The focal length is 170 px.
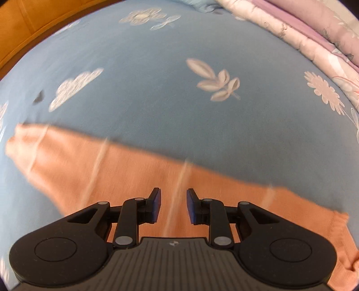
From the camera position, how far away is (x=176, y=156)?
218 mm

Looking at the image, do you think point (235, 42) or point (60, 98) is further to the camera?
point (235, 42)

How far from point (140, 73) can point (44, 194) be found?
270 millimetres

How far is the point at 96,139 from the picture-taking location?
23.2 cm

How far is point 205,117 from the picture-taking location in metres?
0.241

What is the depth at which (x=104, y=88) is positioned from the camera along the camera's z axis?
27.3cm

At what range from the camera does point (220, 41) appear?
0.327 meters

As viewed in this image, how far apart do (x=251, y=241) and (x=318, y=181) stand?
0.805ft

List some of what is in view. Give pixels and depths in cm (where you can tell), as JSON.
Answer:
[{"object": "sheet", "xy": [157, 100], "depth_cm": 25.6}, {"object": "wooden headboard", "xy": [22, 29]}]

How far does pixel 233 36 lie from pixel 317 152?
34.2 centimetres

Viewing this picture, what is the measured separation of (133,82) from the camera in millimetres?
276

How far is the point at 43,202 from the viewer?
7.76 inches

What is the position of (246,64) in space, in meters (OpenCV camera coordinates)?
(0.148, -0.187, 0.293)

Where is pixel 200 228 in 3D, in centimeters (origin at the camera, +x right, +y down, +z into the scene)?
(2.8, 8.4, 17.4)

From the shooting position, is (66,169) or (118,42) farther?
(118,42)

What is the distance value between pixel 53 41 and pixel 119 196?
0.674 meters

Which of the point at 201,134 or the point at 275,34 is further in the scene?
the point at 275,34

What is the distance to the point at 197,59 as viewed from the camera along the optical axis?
29.6 centimetres
